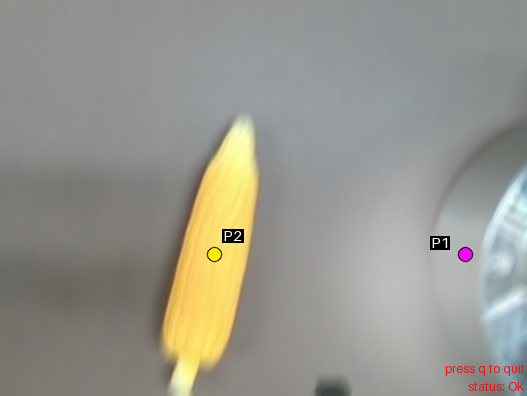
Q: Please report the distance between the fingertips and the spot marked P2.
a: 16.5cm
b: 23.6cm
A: b
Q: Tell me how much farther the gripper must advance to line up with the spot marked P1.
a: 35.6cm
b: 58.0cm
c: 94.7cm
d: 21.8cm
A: d
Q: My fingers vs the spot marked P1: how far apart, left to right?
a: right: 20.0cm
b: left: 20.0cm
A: a
